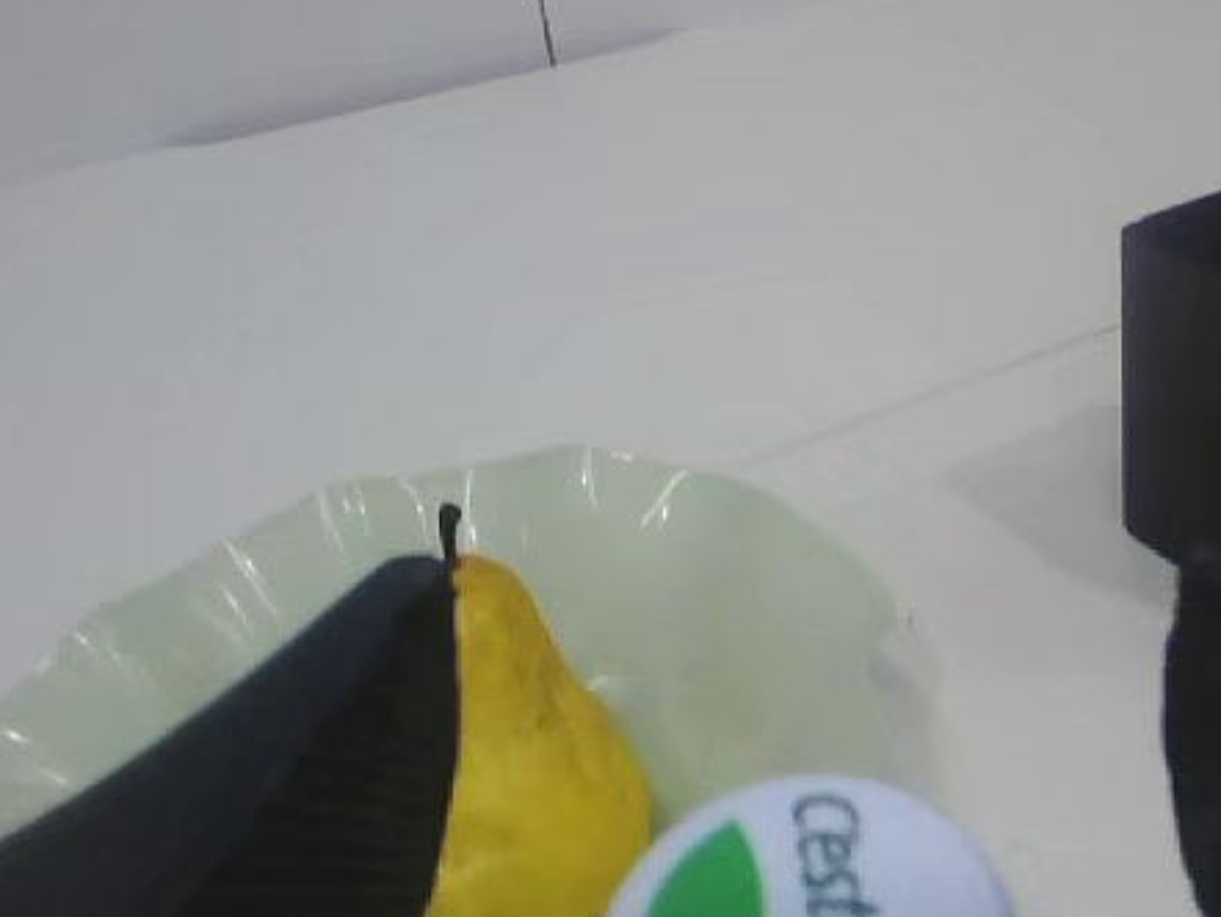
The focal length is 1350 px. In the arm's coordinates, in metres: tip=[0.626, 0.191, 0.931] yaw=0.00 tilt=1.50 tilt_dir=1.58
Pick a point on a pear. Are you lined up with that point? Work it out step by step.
Pear: at (548, 818)
Going straight down, the gripper lands: below the picture
Gap right in the picture ≈ -0.062 m
Gap up in the picture ≈ 0.112 m
Picture right, in the arm's axes = (cos(yaw), sin(yaw)) = (cos(0.00), sin(0.00)) = (1.000, 0.000)
Picture up, in the arm's axes = (-sin(yaw), cos(yaw)) = (0.000, 1.000)
Move = gap right × picture right + gap up × picture up = -0.062 × (1.000, 0.000) + 0.112 × (0.000, 1.000) = (-0.062, 0.112) m
New position = tip + move = (0.626, 0.191) + (-0.062, 0.112) = (0.564, 0.303) m
Distance to move = √((-0.062)² + 0.112²) = 0.128 m
Lined up (within 0.02 m)? 0.128 ≥ 0.02, so no
